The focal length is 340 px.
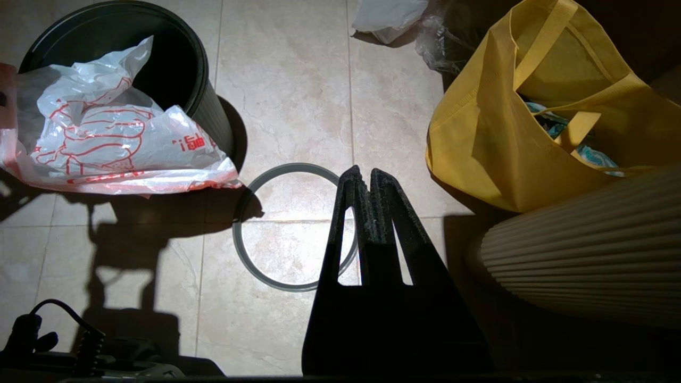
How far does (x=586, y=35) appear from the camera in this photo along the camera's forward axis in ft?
1.377

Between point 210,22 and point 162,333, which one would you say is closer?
point 162,333

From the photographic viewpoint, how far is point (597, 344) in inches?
25.46

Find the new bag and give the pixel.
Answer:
[106, 138]

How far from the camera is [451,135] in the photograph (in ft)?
2.079

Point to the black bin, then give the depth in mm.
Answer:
(176,64), 598 mm

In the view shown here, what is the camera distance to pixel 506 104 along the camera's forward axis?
1.502 feet

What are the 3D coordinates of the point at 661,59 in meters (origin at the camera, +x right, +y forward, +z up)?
(0.570, 0.605, 0.237)

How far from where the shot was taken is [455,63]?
2.463 ft

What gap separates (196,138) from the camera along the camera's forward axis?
0.452 meters

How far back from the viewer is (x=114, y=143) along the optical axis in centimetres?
42.4

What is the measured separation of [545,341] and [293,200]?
55.5cm

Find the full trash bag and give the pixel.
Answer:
(388, 13)

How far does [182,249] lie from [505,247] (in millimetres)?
585

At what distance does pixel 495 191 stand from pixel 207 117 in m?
0.489

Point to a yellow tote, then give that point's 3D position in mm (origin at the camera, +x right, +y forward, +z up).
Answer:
(489, 132), at (238, 545, 96)

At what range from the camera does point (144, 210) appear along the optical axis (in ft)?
2.285

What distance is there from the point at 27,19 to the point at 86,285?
64.1cm

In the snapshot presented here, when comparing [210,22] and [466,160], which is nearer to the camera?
[466,160]

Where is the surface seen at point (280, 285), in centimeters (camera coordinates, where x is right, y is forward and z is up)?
(-11.6, 65.9, -17.8)

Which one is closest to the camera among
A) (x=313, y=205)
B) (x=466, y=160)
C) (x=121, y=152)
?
(x=121, y=152)
